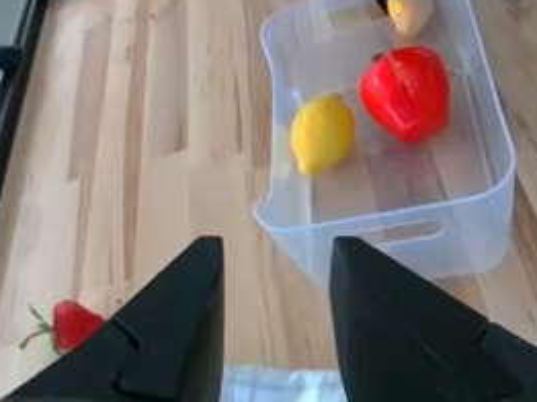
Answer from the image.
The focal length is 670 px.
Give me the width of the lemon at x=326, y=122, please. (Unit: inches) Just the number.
1.7

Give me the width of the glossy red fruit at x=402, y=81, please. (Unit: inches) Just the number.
2.2

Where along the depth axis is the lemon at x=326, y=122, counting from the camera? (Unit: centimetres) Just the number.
46.9

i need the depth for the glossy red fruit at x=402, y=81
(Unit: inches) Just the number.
17.4

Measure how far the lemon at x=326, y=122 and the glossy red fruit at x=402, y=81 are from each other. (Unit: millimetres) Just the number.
60

